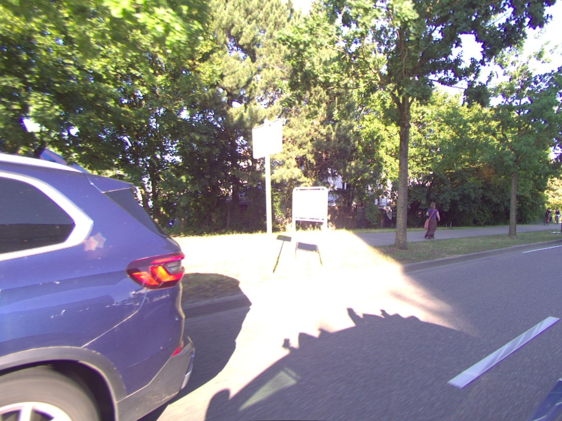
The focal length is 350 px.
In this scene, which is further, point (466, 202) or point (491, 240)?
point (466, 202)

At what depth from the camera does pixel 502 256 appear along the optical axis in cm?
1054

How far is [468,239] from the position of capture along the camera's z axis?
14742mm

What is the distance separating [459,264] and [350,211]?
18.7 metres

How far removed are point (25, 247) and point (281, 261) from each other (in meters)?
6.99

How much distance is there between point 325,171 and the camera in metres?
28.6

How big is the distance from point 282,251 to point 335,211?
17.3 meters

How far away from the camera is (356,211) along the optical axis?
1108 inches

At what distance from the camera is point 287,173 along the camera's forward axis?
1818 centimetres

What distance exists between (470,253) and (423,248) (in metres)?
1.33

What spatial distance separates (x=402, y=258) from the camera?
869cm

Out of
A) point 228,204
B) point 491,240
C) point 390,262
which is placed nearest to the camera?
point 390,262

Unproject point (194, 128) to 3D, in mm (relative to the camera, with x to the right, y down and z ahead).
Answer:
(-3598, -3302, 14657)

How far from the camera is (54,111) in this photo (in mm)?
11928

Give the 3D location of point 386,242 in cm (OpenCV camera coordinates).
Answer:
(395, 115, 1291)

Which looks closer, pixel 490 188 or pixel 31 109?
pixel 31 109

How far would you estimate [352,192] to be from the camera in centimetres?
2828

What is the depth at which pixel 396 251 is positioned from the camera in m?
10.2

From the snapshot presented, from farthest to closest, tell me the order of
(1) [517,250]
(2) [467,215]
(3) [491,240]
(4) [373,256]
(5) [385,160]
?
(2) [467,215], (5) [385,160], (3) [491,240], (1) [517,250], (4) [373,256]

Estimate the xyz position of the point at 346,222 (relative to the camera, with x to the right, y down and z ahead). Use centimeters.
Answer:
(515, 88, 2738)

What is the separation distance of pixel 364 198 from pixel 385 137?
4.33 m

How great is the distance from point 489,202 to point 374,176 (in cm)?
1130

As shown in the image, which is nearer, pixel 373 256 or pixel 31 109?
pixel 373 256
